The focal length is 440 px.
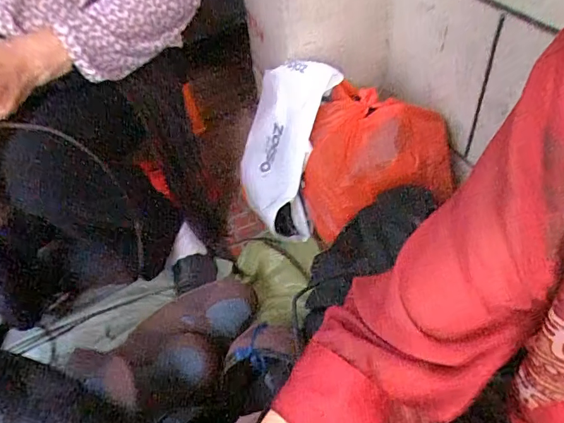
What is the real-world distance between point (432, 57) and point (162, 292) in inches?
26.98

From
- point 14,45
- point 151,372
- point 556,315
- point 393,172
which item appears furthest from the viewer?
point 393,172

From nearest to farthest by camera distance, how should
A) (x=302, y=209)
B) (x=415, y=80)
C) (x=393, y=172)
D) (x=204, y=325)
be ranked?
(x=204, y=325)
(x=393, y=172)
(x=302, y=209)
(x=415, y=80)

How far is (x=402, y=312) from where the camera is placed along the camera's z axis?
29.0 centimetres

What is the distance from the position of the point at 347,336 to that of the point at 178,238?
2.058ft

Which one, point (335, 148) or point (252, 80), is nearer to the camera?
point (335, 148)

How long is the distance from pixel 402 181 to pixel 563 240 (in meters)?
0.596

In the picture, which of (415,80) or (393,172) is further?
(415,80)

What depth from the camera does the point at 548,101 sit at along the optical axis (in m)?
0.206

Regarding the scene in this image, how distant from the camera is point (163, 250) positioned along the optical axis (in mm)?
854

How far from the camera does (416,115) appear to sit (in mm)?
775

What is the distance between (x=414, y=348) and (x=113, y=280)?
2.311 feet

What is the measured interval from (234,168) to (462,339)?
0.792 meters

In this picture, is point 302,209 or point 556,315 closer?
point 556,315

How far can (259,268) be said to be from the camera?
883mm

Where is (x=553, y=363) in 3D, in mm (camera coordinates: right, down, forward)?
(150, 85, 244)

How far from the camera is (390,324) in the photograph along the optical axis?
294 millimetres

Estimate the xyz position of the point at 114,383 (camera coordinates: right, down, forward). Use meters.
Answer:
(-0.212, 0.218, 0.565)

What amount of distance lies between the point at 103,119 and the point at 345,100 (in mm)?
425

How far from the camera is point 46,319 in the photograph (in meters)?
0.847

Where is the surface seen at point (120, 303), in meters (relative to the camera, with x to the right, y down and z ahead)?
(-0.315, 0.180, 0.869)

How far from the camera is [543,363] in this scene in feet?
0.822

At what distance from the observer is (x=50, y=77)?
560 millimetres
